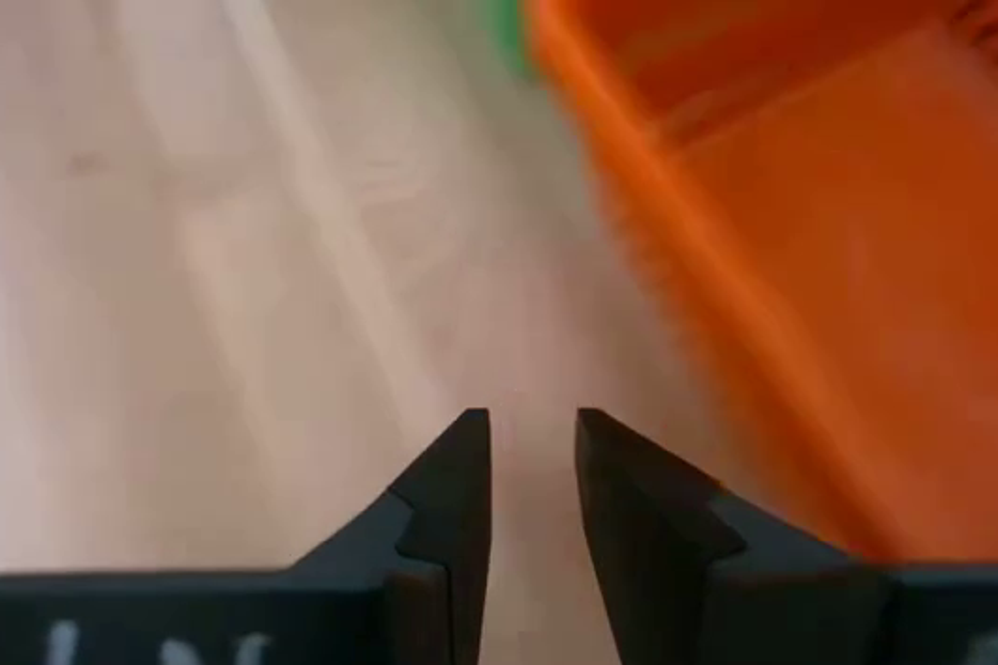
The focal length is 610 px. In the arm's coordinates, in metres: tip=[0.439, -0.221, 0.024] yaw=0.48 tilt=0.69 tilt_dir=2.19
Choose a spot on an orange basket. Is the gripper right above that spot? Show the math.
Orange basket: pixel (839, 156)
Spot straight below the gripper: (548, 462)
Error right in the picture ≈ 0.069 m
Error up in the picture ≈ 0.067 m
Picture right, in the arm's axes = (cos(yaw), sin(yaw)) = (cos(0.48), sin(0.48)) = (0.887, 0.462)
Picture up, in the arm's axes = (-sin(yaw), cos(yaw)) = (-0.462, 0.887)
Move = error right · picture right + error up · picture up = 0.069 · (0.887, 0.462) + 0.067 · (-0.462, 0.887) = (0.030, 0.091) m
New position = tip + move = (0.439, -0.221) + (0.030, 0.091) = (0.469, -0.130) m
Length of the move = √(0.030² + 0.091²) = 0.096 m
Lined up (within 0.02 m)? 0.096 ≥ 0.02, so no
